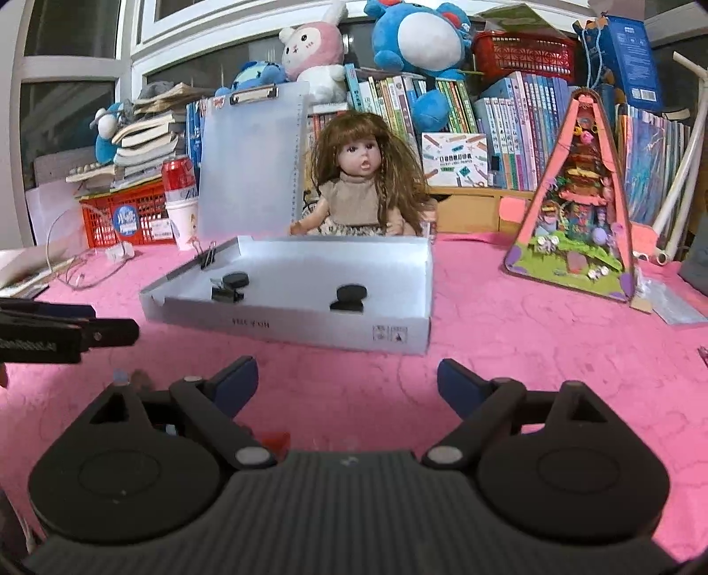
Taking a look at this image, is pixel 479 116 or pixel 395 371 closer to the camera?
pixel 395 371

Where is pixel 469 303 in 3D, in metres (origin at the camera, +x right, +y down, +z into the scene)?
(0.130, 0.024, 0.341)

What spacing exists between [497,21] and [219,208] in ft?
2.068

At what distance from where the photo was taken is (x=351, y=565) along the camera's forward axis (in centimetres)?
3.2

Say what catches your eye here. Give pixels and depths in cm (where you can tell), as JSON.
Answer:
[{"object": "black binder clip", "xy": [226, 294]}, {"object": "pink triangular toy house", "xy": [580, 208], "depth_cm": 32.9}, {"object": "shallow white tray", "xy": [288, 325], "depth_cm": 27.5}]

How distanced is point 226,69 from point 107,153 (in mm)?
415

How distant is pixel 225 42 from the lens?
684mm

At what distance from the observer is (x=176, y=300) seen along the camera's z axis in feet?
0.974

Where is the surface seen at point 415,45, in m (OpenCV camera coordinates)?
(0.126, -0.453, 0.507)

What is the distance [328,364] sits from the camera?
0.840ft

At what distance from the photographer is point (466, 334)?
286 millimetres

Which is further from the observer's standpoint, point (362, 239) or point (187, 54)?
point (187, 54)

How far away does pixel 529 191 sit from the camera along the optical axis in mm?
531

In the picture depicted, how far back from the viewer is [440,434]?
0.184 meters

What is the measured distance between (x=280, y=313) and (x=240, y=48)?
85.1 cm

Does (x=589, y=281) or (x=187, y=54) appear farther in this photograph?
(x=187, y=54)

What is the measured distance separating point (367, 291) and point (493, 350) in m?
0.161

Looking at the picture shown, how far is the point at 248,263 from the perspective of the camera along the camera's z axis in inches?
18.86
